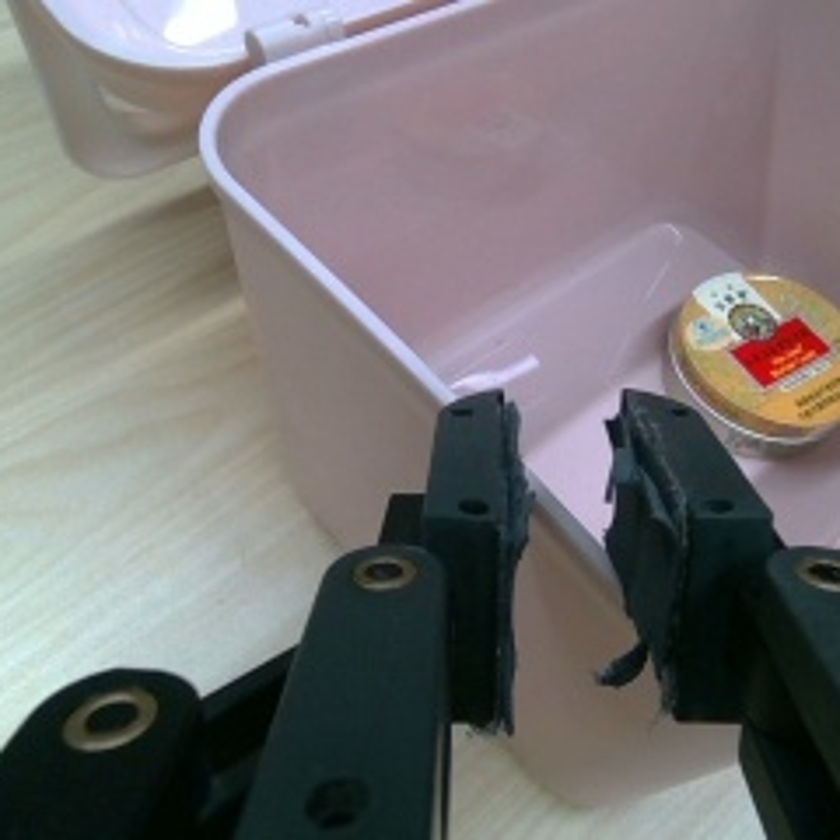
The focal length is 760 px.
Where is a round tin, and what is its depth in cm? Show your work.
Position in the image: (771, 362)
Opposite edges: (699, 287), (830, 427)
Span in the image = √((830 − 699)² + (427 − 287)²) = 192 px
Physical span ≈ 6.7 cm
Distance from the camera = focal length × physical span / span in the image = 760 × 6.7 / 192 = 26.5 cm
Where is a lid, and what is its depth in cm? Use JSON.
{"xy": [138, 61], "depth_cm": 18.6}
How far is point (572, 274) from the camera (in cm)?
30.6
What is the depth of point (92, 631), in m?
0.209
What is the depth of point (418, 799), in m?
0.048
